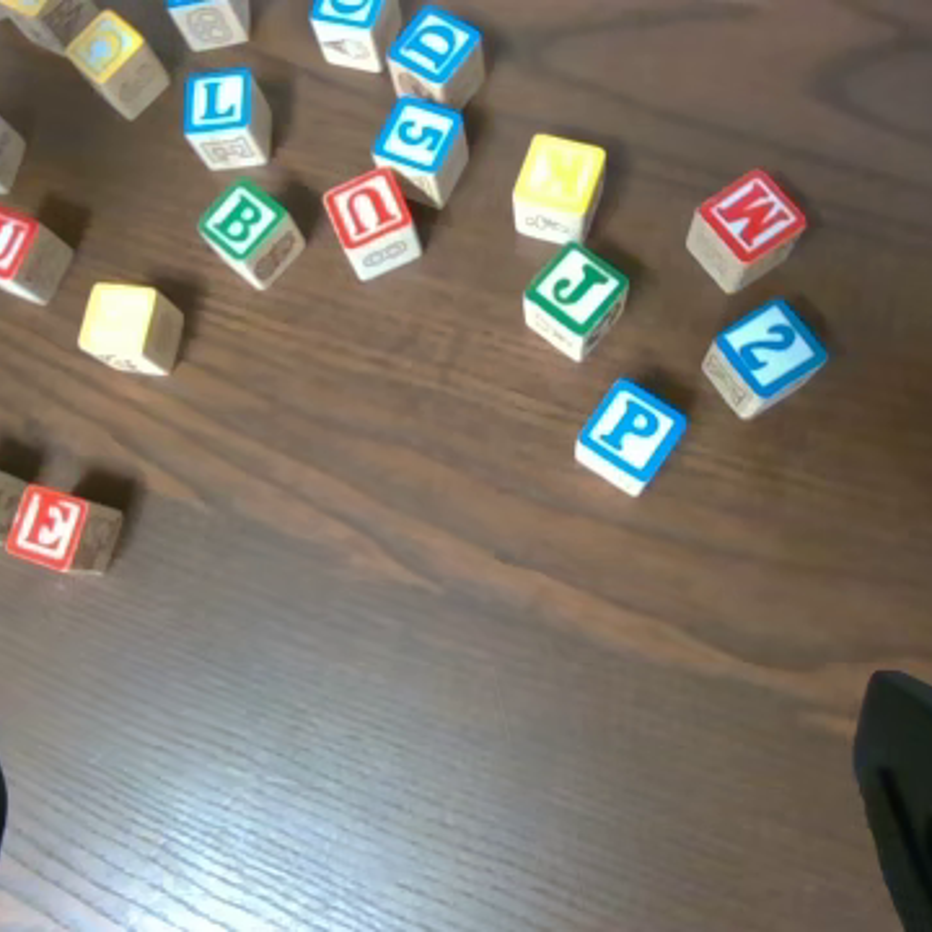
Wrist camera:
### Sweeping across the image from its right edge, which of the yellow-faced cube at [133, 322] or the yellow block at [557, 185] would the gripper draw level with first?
the yellow block

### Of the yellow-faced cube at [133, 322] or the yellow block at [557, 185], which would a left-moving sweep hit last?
the yellow-faced cube

